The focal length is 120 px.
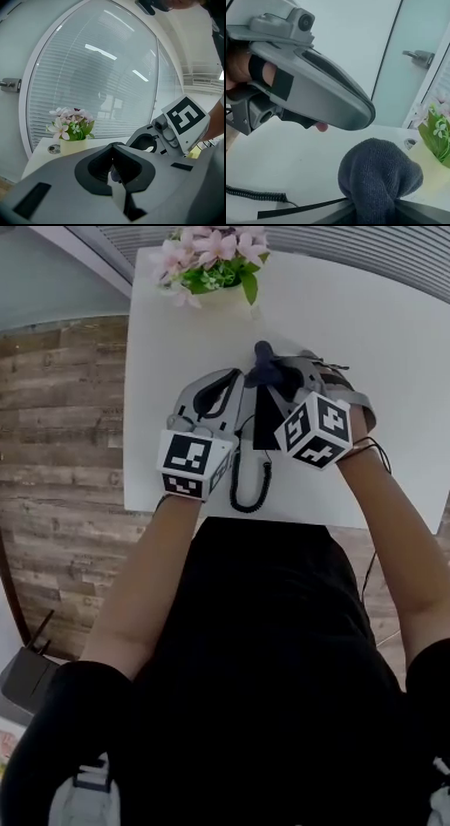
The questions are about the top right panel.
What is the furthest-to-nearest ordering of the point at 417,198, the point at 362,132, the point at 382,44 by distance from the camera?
the point at 382,44 > the point at 362,132 > the point at 417,198

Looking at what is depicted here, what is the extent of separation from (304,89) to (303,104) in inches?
0.43

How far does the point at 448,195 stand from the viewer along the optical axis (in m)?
0.147

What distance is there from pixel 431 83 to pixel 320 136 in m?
0.471

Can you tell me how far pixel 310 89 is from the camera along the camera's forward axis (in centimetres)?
8.1

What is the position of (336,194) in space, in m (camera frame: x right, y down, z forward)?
(-0.011, 0.145, 0.182)

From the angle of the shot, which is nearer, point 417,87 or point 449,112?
point 449,112

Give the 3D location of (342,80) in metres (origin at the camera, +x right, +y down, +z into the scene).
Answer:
(0.004, -0.031, 0.119)

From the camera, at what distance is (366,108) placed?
87mm

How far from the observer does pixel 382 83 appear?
1.133 metres

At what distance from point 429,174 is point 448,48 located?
1.529 ft

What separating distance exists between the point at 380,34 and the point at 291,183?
1398 millimetres

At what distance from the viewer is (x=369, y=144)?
0.089m

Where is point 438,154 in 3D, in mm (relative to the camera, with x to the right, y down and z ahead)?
(200, 78, 167)

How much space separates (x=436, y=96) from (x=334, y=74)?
22.5cm

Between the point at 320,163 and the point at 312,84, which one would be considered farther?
the point at 320,163

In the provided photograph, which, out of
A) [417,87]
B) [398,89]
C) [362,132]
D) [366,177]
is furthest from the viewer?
[398,89]

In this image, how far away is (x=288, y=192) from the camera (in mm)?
182

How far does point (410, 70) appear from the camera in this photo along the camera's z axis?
0.595 m

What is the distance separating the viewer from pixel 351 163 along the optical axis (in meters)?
0.091

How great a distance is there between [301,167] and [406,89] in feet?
2.172

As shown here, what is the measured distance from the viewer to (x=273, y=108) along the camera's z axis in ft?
0.454

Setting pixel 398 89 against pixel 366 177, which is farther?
pixel 398 89
